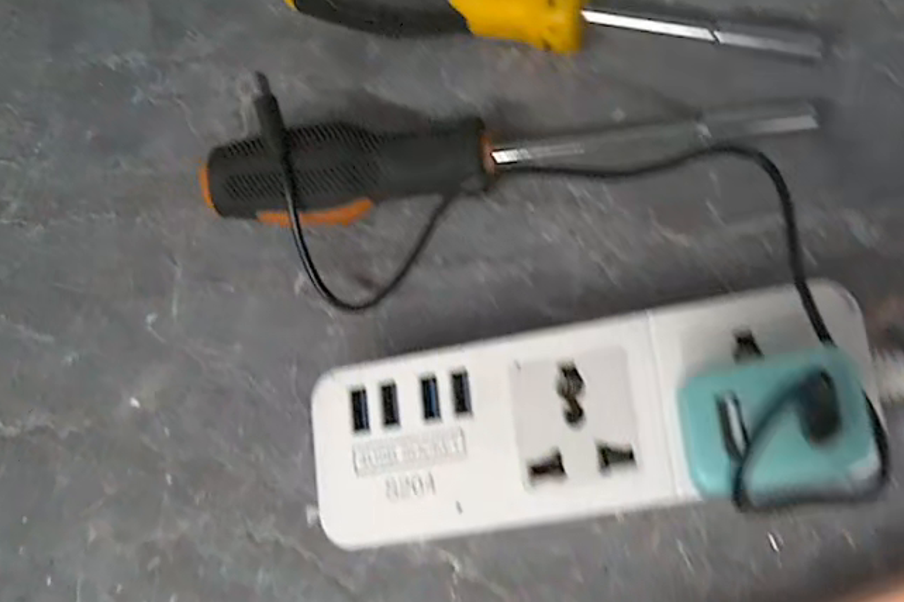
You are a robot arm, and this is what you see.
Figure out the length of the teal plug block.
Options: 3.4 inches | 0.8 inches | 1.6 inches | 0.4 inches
1.6 inches
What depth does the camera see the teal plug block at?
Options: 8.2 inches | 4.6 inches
8.2 inches
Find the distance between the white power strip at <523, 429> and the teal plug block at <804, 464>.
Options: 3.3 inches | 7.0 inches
3.3 inches
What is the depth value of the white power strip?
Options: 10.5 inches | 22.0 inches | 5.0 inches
10.5 inches
